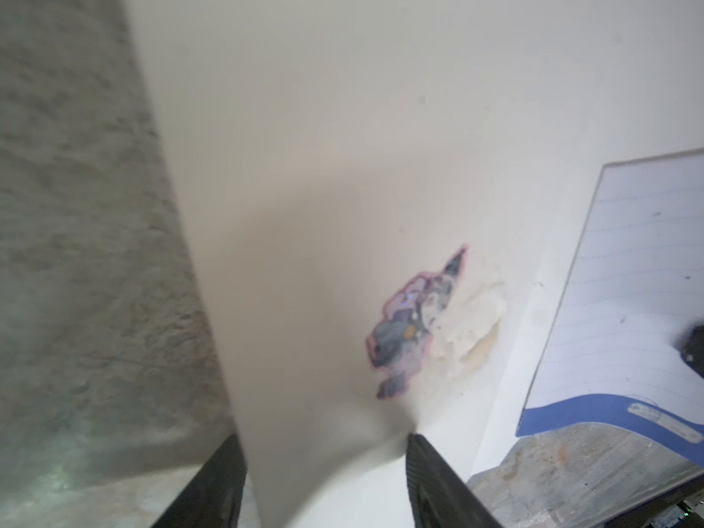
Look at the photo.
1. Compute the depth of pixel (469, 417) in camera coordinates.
130 millimetres.
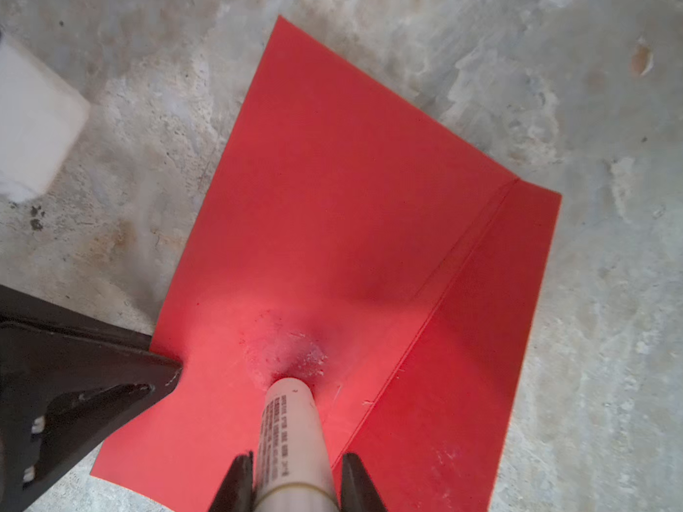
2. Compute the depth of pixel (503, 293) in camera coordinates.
138 millimetres.
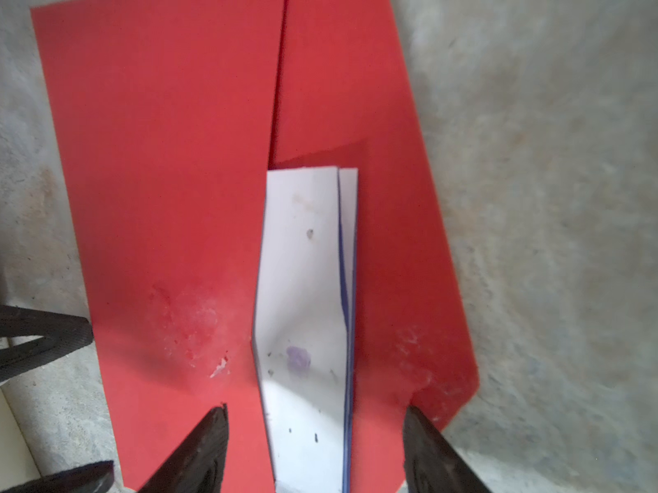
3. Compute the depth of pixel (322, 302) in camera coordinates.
91 millimetres.
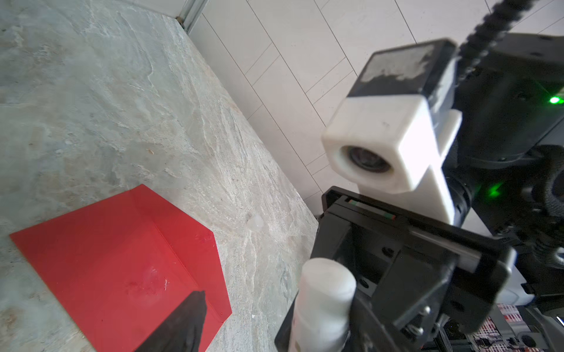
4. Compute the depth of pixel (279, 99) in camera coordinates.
616 millimetres.
